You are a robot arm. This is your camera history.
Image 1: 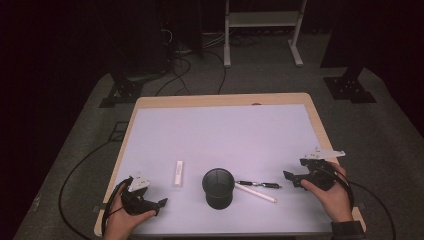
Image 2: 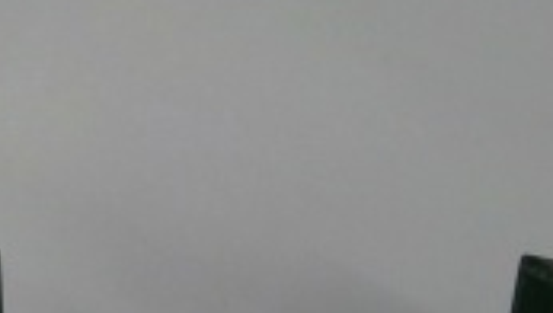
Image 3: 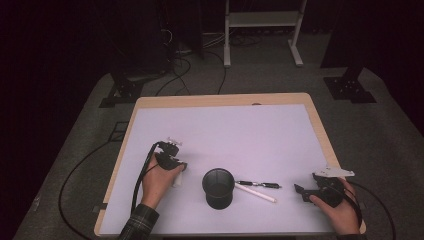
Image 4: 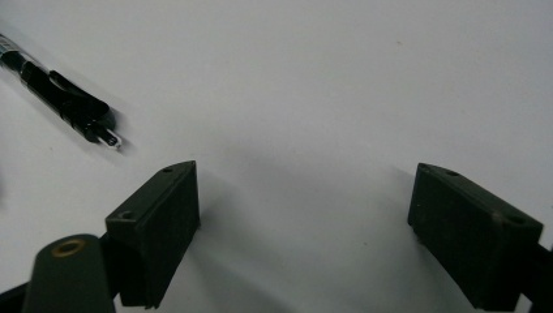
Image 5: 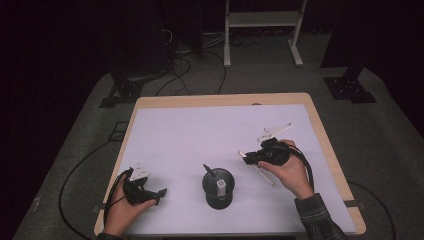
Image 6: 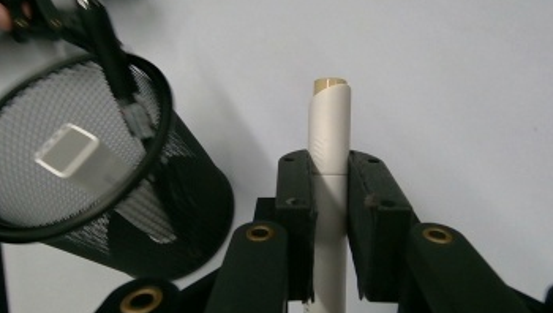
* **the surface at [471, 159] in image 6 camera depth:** 21 centimetres
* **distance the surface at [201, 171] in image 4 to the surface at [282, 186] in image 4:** 3 centimetres
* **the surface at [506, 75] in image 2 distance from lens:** 21 centimetres
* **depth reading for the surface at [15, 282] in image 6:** 22 centimetres
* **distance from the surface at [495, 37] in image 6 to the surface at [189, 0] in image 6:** 27 centimetres
